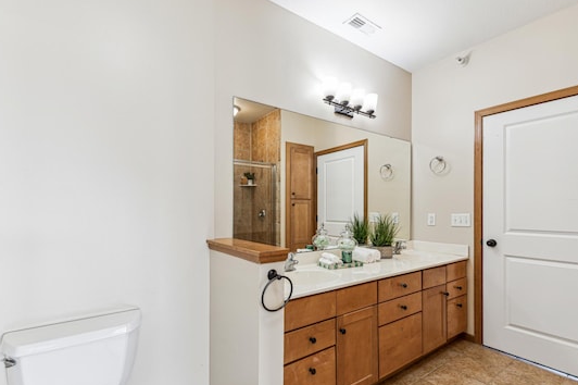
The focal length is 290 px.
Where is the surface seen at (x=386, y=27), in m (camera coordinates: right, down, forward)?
(0.78, -1.30, 2.37)

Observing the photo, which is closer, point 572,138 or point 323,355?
point 323,355

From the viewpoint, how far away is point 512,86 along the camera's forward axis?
2.40 m

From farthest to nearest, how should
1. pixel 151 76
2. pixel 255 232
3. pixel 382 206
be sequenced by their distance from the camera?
pixel 382 206 > pixel 255 232 > pixel 151 76

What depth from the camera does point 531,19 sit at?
2262 millimetres

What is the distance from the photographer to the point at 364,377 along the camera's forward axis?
1695mm

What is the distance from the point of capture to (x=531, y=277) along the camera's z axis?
2.23 metres

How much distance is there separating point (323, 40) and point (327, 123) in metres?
0.65

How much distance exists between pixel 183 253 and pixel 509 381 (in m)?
2.36

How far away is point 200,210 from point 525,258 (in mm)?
2505

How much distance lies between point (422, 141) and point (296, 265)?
1.88 m

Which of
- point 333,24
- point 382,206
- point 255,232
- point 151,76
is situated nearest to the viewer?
point 151,76

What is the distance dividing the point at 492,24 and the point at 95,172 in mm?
2953

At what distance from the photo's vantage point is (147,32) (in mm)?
1627

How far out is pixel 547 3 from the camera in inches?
82.4

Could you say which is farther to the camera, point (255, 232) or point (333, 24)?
point (333, 24)

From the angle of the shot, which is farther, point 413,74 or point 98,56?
point 413,74

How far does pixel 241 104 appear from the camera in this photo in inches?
76.2

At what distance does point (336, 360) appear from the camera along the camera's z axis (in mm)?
1558

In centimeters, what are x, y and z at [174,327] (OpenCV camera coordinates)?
(-63, 75, 161)

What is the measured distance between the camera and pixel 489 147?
8.21 feet

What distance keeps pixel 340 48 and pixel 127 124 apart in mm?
1800

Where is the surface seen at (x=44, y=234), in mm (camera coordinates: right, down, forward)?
(-1074, 187, 1326)
